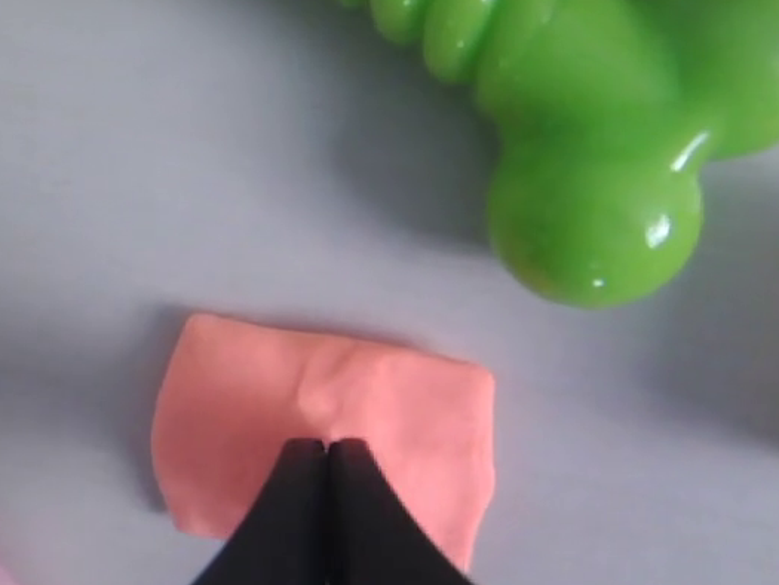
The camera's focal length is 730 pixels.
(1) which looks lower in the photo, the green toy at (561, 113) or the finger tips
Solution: the finger tips
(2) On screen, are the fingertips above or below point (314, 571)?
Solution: above
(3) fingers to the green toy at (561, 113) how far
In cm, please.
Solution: 6.9 centimeters
